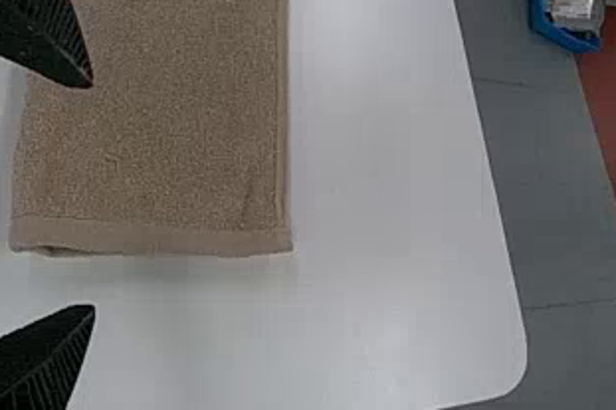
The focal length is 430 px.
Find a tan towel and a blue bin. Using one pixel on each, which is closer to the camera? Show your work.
Tan towel: at (155, 125), depth ≈ 27.7 cm
Blue bin: at (543, 20), depth ≈ 172.7 cm
Comparison: 27.7 < 172.7
Answer: tan towel
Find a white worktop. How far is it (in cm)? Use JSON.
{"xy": [393, 254], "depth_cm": 31.9}
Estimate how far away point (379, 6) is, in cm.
37.7
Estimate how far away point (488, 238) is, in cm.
35.1
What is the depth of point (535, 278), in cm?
143.0
